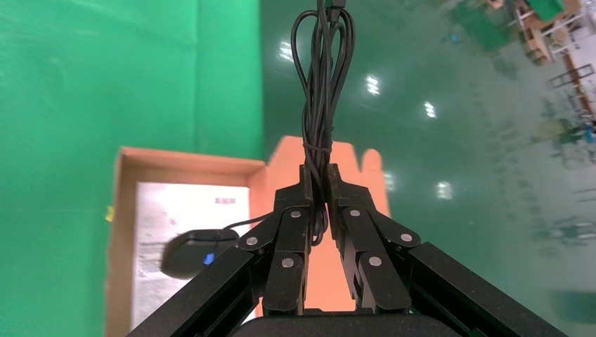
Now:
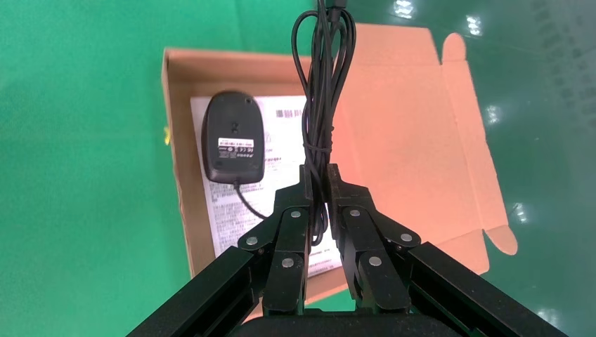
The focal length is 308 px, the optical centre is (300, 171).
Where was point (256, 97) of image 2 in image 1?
[198, 187]
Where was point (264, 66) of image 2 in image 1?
[206, 165]
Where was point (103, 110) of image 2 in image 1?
[55, 188]
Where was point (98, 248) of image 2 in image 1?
[14, 317]
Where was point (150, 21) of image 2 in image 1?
[116, 116]
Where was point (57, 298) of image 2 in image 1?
out of view
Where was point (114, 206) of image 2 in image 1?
[42, 276]
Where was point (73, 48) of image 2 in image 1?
[41, 133]
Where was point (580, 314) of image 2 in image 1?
out of view
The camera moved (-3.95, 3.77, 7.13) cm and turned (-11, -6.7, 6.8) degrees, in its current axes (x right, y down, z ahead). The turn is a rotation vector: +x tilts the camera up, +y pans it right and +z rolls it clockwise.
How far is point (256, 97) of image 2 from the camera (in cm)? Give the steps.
Same point in image 1: (198, 187)
Lens distortion: small
Without the rotation = (198, 187) rotated by (11, 6.7, -6.8) degrees = (235, 138)
Parallax in y = 138 - 97 = 41 px
Pixels from centre = 138 - 171 = -33 px
Depth = (focal length * move down - pixels from centre * move ahead) / parallax = (308 * 3.77 - (-33) * 7.13) / 41 = (1161.16 - (-235.29)) / 41 = 1396.45 / 41 = 34.1 cm
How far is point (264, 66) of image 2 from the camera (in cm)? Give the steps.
Same point in image 1: (206, 165)
Lens distortion: small
Without the rotation = (206, 165) rotated by (11, 6.7, -6.8) degrees = (239, 115)
Parallax in y = 115 - 66 = 49 px
Pixels from centre = 115 - 171 = -56 px
Depth = (focal length * move down - pixels from centre * move ahead) / parallax = (308 * 3.77 - (-56) * 7.13) / 49 = (1161.16 - (-399.28)) / 49 = 1560.44 / 49 = 31.8 cm
